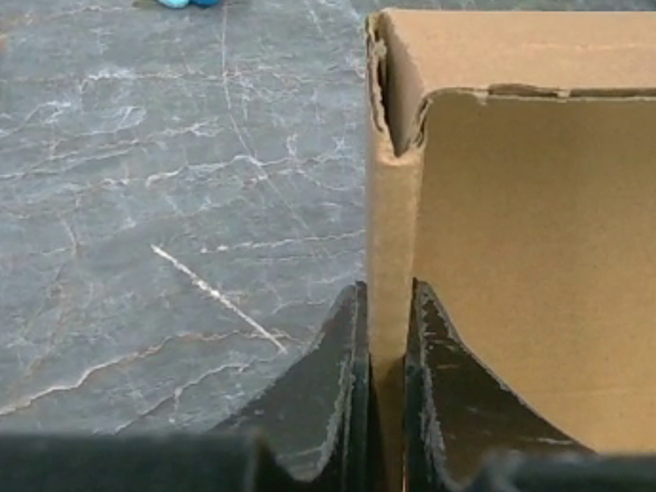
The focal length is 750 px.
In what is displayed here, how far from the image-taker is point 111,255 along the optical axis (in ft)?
0.95

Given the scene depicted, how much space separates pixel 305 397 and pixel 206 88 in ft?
0.89

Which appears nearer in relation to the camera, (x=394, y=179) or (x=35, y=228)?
(x=394, y=179)

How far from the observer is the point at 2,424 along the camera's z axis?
0.835 feet

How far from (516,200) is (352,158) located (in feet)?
0.55

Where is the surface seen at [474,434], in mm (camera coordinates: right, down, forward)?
(15, 20, 77)

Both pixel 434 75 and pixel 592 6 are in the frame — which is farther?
pixel 592 6

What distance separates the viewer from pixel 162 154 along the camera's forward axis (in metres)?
0.32

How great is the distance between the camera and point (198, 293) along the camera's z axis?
28.4cm

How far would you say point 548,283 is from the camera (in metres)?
0.17

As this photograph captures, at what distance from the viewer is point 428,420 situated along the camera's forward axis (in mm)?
83

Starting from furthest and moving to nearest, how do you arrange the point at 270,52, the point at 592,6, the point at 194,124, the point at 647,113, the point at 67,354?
the point at 592,6
the point at 270,52
the point at 194,124
the point at 67,354
the point at 647,113

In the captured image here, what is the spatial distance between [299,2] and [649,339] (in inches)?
10.40

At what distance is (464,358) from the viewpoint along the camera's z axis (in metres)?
0.10

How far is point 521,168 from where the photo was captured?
160mm

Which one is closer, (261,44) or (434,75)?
(434,75)

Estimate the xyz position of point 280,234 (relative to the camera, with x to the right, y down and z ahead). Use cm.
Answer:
(-1.8, -0.5, 30.1)

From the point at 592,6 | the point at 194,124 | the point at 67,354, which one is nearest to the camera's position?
the point at 67,354

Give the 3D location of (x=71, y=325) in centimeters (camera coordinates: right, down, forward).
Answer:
(-9.0, 2.8, 27.4)

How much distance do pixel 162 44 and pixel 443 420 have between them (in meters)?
0.31

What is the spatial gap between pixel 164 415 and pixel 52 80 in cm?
16.6

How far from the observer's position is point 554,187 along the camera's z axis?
0.16 m

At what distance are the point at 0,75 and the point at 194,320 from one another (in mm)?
151
